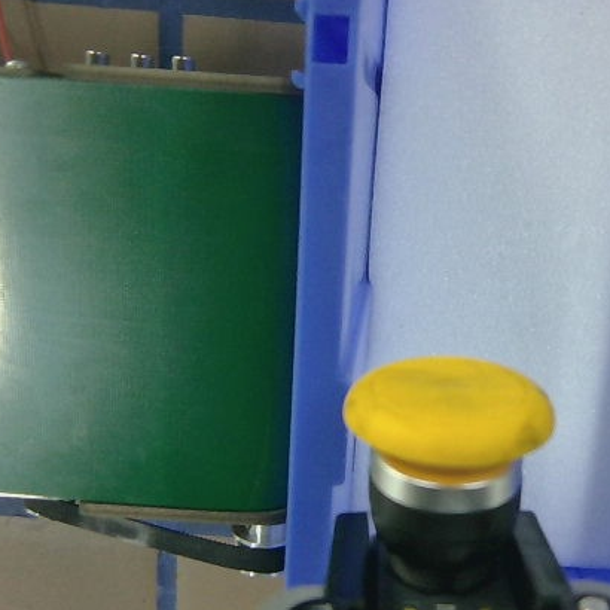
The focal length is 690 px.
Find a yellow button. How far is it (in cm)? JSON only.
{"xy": [445, 417], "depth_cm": 13.3}
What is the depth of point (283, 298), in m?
0.242
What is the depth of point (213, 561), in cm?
26.6
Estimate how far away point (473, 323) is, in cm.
28.4
